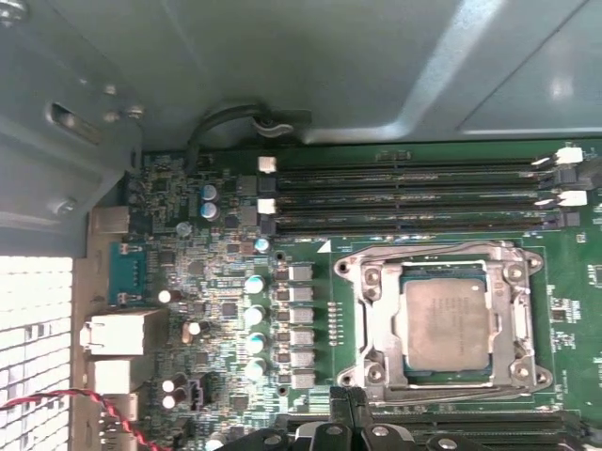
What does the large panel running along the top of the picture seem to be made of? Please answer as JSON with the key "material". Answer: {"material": "metal"}
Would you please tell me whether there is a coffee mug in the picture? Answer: No, there is no coffee mug in the picture.
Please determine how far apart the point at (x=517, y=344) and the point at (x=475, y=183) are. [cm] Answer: 8 cm.
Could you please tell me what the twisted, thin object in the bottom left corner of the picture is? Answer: It is a twisted pair of red and black wires.
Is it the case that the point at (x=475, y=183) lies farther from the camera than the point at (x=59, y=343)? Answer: Yes.
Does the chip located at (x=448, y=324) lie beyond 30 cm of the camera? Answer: No.
